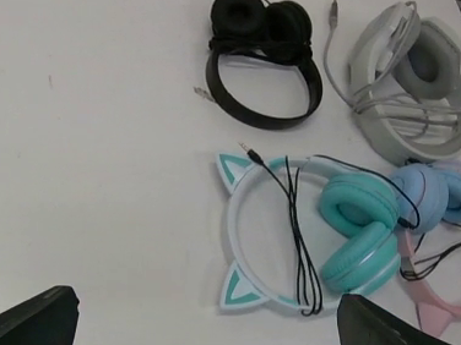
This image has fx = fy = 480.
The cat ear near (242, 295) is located 12.9 inches from the end effector's fingertips.
